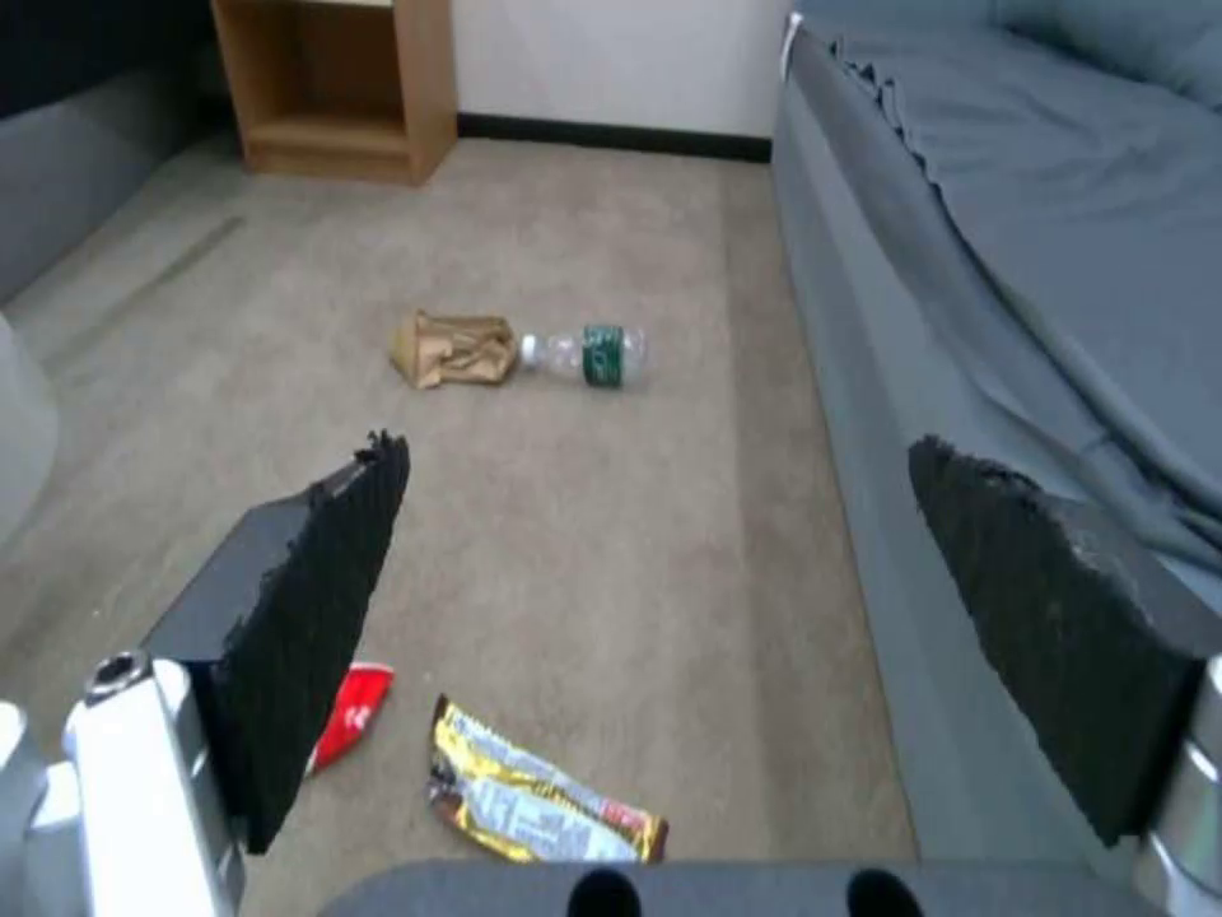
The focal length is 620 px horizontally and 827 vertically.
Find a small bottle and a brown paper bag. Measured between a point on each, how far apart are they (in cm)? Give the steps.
Small bottle: at (605, 354), depth ≈ 86.7 cm
Brown paper bag: at (434, 348), depth ≈ 87.6 cm
Offset in the image plane ≈ 24.3 cm
Depth offset = 87.6 − 86.7 = 0.9 cm
Distance = √(offset in the image plane² + depth offset²) = √(24.3² + 0.9²) = 24.3 cm
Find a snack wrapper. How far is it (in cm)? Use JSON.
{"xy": [511, 800], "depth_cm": 48.2}
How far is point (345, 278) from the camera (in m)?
1.082
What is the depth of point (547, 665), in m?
0.582
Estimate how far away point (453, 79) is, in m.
1.567
